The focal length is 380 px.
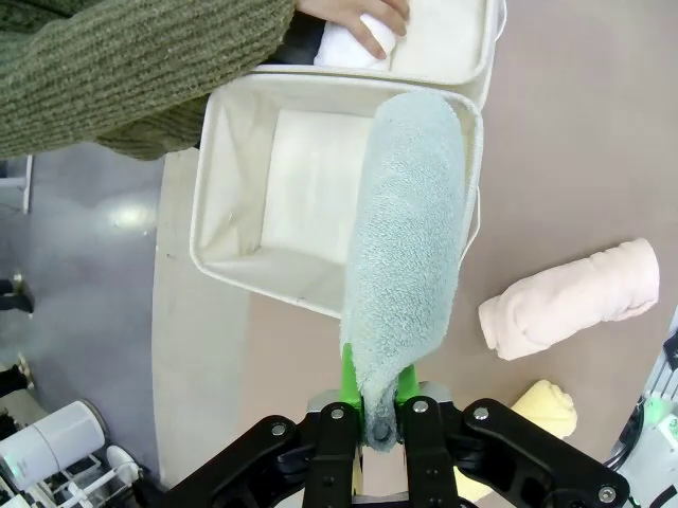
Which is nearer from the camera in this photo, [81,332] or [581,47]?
[581,47]

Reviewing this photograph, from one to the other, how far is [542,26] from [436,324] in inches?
17.71

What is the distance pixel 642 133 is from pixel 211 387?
75.83 inches

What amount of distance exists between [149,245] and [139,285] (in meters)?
0.250

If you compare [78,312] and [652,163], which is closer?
[652,163]

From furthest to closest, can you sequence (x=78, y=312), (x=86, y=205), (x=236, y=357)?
(x=78, y=312), (x=86, y=205), (x=236, y=357)

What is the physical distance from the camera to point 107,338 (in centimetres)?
206.4

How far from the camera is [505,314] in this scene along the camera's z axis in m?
0.374

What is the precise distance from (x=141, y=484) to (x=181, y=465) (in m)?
0.493

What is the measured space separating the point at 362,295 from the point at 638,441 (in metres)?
0.731

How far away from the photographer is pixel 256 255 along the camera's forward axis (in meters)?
0.480

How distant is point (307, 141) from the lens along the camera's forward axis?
48.6 centimetres

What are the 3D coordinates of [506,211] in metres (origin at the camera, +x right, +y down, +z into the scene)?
(0.203, -0.056, 0.424)

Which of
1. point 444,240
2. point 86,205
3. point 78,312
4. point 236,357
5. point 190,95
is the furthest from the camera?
point 78,312

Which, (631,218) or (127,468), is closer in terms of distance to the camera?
(631,218)

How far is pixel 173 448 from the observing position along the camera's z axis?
201.0 cm

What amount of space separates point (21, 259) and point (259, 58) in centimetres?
324.0

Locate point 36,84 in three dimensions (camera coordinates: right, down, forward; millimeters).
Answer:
(-267, -155, 240)

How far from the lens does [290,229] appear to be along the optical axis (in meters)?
0.513

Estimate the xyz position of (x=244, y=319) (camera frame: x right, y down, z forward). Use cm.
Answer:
(-40.3, 26.7, 163.6)

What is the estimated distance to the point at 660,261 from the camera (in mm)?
362

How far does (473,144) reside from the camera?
0.303m

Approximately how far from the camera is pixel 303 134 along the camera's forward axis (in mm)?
487
